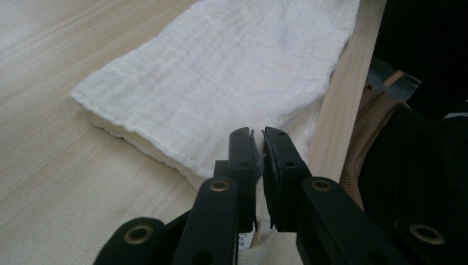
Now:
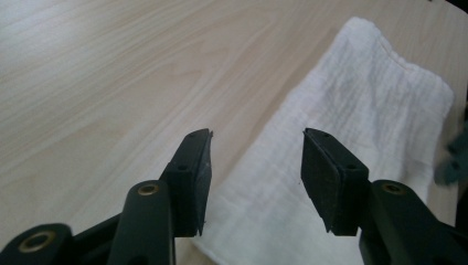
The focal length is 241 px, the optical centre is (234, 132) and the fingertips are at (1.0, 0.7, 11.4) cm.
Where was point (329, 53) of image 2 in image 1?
out of view
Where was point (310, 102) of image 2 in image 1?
[213, 5]
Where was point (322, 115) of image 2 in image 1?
[225, 16]
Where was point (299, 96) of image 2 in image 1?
[203, 2]
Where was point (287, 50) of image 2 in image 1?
out of view
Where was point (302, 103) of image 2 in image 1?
[206, 6]
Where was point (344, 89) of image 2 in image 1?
[253, 4]
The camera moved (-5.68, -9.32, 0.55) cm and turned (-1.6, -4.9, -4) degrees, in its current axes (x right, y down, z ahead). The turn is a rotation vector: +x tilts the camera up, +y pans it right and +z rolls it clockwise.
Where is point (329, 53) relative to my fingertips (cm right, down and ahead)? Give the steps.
In image 1: out of view, so can't triangulate
Depth by eye ~ 23.5 cm
Right of the camera ~ 9.4 cm
Down from the camera ~ -7.8 cm
From the fingertips = (right, down, depth) - fingertips = (9.4, -7.8, 23.5) - (1.0, 0.7, 11.4) = (8.4, -8.5, 12.1) cm
Between the fingers? no
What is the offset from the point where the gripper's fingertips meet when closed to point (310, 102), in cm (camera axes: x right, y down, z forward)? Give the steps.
In image 1: (213, 5)
Lens distortion: small
With the camera's turn undone = (213, 5) rotated by (1.6, 4.9, 4) degrees = (243, -4)
Shift in y = -4 - 102 = -106 px
Pixels from centre = -4 - 132 = -136 px
Depth = (focal length * move down - pixels from centre * move ahead) / shift = (241 * (-9.32) - (-136) * 0.55) / (-106) = (-2246.12 - (-74.8)) / (-106) = -2171.32 / (-106) = 20.5 cm
Right of the camera = (x - centre x) * depth / focal length = (310 - 234) * 20.5 / 241 = 6.5 cm
Down from the camera = (y - centre y) * depth / focal length = (102 - 132) * 20.5 / 241 = -2.6 cm
From the fingertips = (right, down, depth) - fingertips = (6.5, -2.6, 20.5) - (1.0, 0.7, 11.4) = (5.5, -3.3, 9.1) cm
Between the fingers? no
